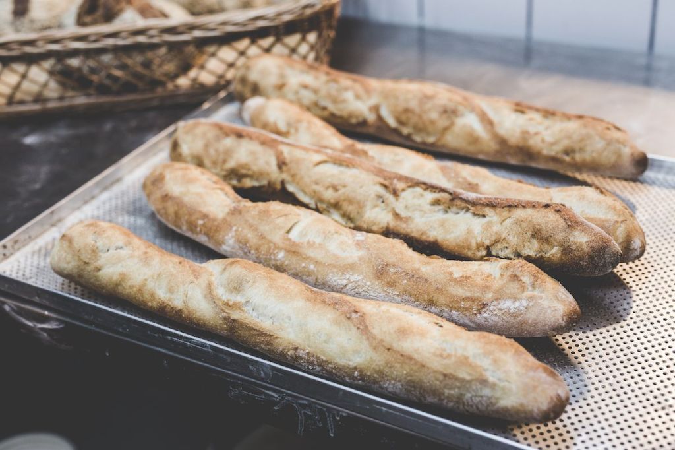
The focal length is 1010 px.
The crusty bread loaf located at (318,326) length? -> 42.0 centimetres
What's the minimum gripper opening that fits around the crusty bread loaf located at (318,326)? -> 5.9 centimetres
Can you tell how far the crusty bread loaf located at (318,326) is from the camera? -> 79.1 centimetres
